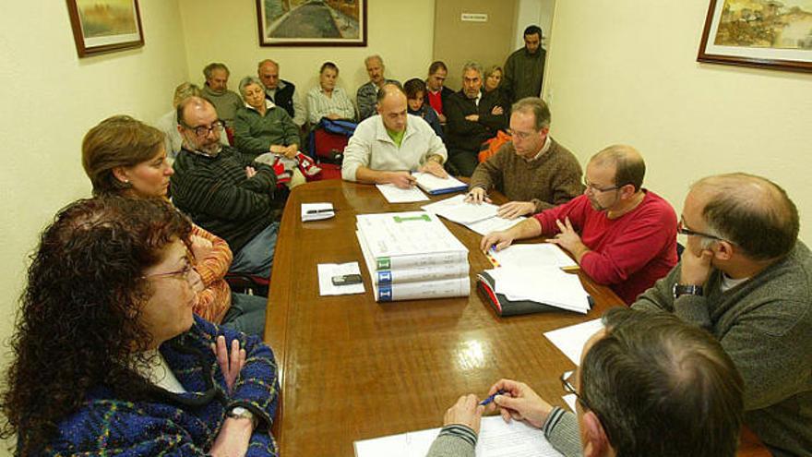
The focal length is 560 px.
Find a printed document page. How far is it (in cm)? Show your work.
Pixel: (574, 338)
Edges: (555, 346), (603, 323)
Span in the image = √((603 − 555)² + (346 − 323)²) = 53 px
Real span ≈ 12.8 cm
Depth = focal length × real span / span in the image = 560 × 12.8 / 53 = 135.2 cm
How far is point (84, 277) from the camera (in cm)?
92.3
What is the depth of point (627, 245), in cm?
169.5
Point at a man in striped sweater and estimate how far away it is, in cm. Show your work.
Pixel: (226, 189)
Edges: (180, 104), (268, 276)
Span in the image = √((268 − 180)² + (276 − 104)²) = 193 px
Real span ≈ 73.5 cm
Depth = focal length × real span / span in the image = 560 × 73.5 / 193 = 213.3 cm
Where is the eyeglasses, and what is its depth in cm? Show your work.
Pixel: (695, 234)
Edges: (676, 226), (729, 242)
Span in the image = √((729 − 676)² + (242 − 226)²) = 55 px
Real span ≈ 13.2 cm
Depth = focal length × real span / span in the image = 560 × 13.2 / 55 = 134.4 cm
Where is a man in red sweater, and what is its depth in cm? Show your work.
Pixel: (609, 226)
Edges: (485, 235), (675, 232)
Span in the image = √((675 − 485)² + (235 − 232)²) = 190 px
Real span ≈ 59.4 cm
Depth = focal length × real span / span in the image = 560 × 59.4 / 190 = 175.1 cm
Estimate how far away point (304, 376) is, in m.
1.234
